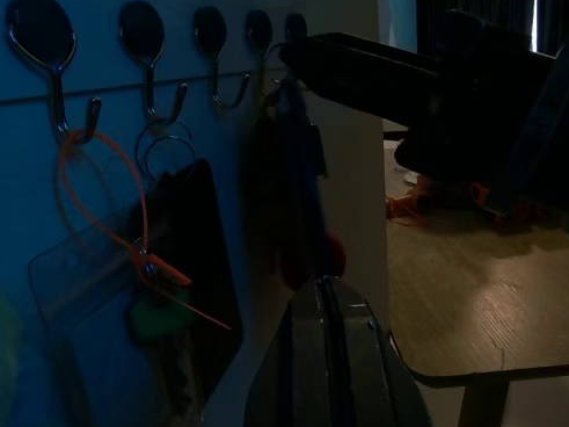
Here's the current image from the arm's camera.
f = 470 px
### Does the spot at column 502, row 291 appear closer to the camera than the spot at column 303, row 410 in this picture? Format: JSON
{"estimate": false}

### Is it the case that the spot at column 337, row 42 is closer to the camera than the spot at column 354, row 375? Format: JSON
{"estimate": false}

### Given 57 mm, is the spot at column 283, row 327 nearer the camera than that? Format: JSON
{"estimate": false}

